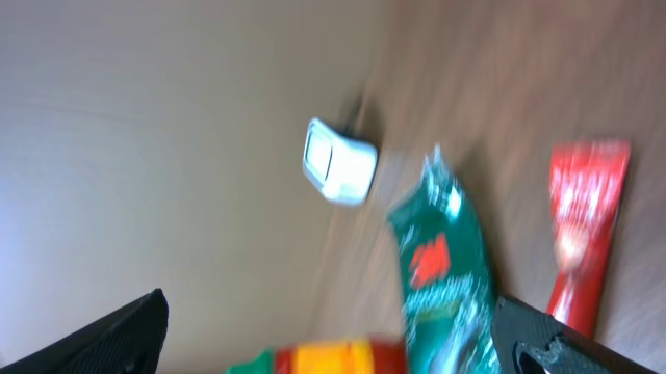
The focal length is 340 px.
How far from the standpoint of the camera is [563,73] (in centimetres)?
20.2

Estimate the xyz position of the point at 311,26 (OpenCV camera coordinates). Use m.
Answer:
(-0.028, -0.246, 0.519)

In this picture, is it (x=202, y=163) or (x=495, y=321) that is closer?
(x=495, y=321)

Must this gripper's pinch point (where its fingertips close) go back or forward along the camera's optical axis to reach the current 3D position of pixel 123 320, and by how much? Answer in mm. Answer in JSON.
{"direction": "back", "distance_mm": 19}

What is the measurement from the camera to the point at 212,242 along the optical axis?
2.369 feet

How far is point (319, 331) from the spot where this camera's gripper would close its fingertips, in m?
0.697

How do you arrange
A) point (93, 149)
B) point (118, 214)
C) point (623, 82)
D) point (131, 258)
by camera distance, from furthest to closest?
point (131, 258) > point (118, 214) > point (93, 149) > point (623, 82)

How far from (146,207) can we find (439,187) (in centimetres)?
57.8

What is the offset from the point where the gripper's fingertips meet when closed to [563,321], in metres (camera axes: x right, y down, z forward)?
(0.119, 0.034, 0.076)

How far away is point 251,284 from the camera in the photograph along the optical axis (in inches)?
31.76

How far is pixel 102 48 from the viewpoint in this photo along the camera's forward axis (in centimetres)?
49.3

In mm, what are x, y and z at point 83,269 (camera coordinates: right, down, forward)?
(-522, 178, 709)

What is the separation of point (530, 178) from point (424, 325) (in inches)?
6.21

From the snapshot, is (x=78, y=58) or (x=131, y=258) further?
(x=131, y=258)

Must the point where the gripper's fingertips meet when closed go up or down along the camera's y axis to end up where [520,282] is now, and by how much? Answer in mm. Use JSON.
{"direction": "down", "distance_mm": 28}

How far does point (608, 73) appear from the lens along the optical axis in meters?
0.176

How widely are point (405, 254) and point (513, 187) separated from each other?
0.142 meters

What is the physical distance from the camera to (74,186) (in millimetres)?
604

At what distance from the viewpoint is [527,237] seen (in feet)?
0.711

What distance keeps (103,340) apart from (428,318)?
10.75 inches

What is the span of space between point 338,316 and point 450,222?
15.50 inches

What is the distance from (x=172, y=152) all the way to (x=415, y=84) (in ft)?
1.424

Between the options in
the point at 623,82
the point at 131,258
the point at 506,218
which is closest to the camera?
the point at 623,82

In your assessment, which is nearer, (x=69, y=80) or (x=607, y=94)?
(x=607, y=94)

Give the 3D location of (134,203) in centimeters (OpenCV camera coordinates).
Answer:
(-37.3, 3.3, 64.1)

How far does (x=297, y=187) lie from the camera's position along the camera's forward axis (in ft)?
2.229

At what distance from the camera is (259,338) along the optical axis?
0.923 m
